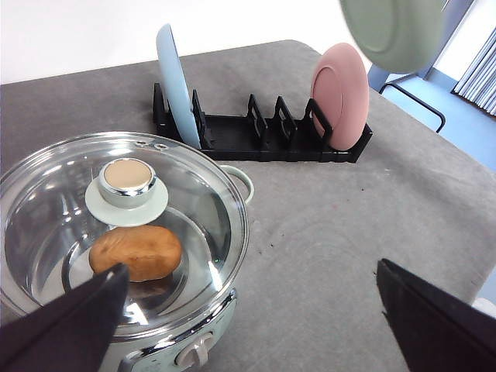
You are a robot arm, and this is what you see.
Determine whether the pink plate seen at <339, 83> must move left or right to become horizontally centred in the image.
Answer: Left
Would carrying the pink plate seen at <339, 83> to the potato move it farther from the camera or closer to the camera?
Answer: Closer
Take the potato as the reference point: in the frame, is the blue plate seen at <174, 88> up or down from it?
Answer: Up
